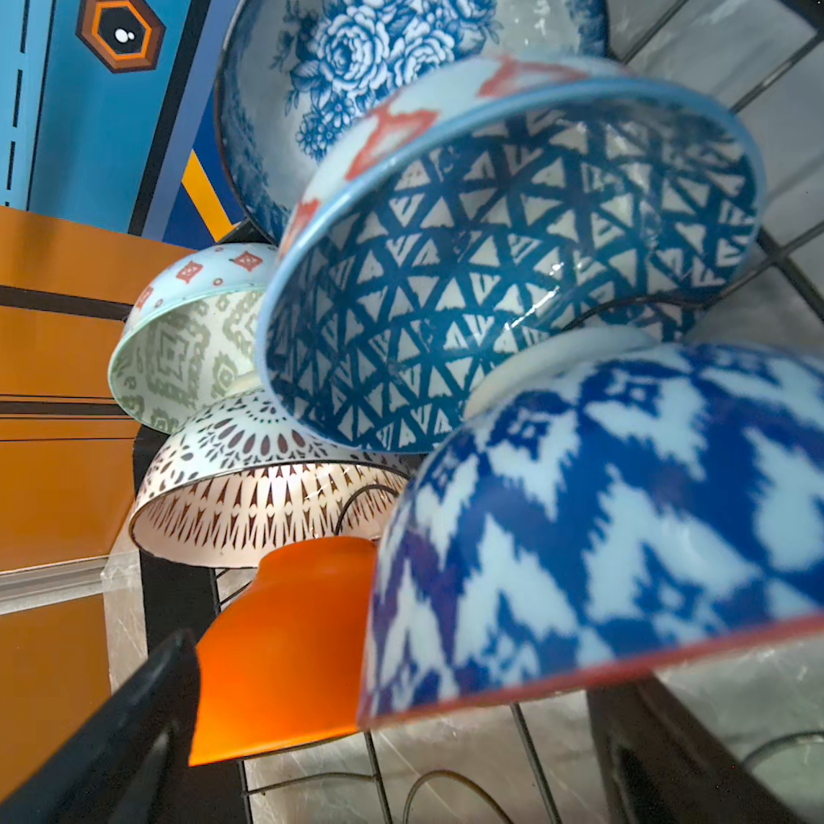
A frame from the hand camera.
how far in front of the tool tip is the blue-floral bowl seen at (341, 29), along the approach
(A) 5 inches
(B) 3 inches
Answer:
(A)
Would a move to the left bring the gripper in line with the blue-floral bowl seen at (341, 29)?
(A) Yes
(B) No
Answer:
(A)
